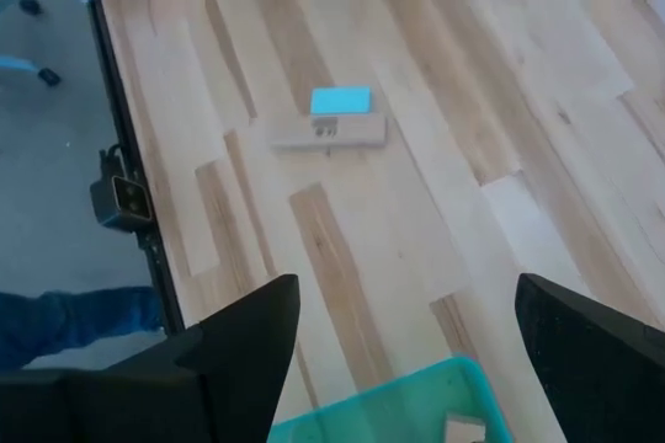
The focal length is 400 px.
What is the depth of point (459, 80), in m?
0.410
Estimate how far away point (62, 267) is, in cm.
153.3
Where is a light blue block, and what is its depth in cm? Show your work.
Location: (335, 100)
Edges: (312, 100), (370, 100)
Apparent size = 370 - 312 = 58 px
Real size ≈ 6.1 cm
Depth = focal length · real size / apparent size = 400 · 6.1 / 58 = 42.1 cm
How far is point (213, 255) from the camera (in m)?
0.411
